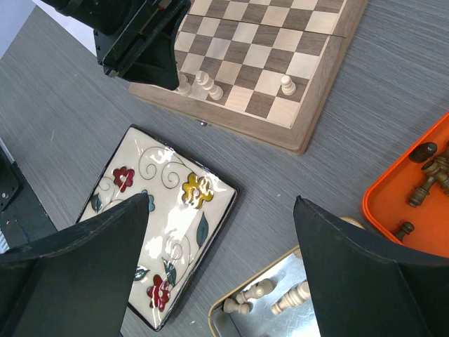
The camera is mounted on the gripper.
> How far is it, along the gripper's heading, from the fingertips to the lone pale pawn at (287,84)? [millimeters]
188 millimeters.
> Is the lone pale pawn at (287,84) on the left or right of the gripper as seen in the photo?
Right.
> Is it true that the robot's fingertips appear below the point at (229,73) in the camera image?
Yes.
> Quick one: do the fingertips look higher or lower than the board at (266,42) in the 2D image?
Lower.
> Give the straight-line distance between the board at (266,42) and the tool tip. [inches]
10.8 inches.
